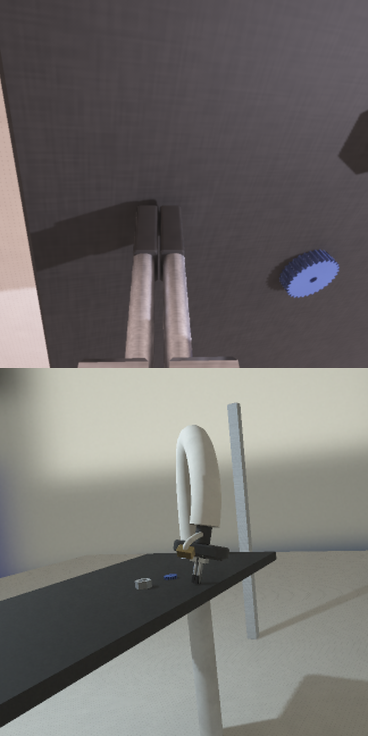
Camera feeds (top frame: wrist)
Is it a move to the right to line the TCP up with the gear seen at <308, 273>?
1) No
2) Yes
2) Yes
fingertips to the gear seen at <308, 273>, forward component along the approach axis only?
0.006 m.
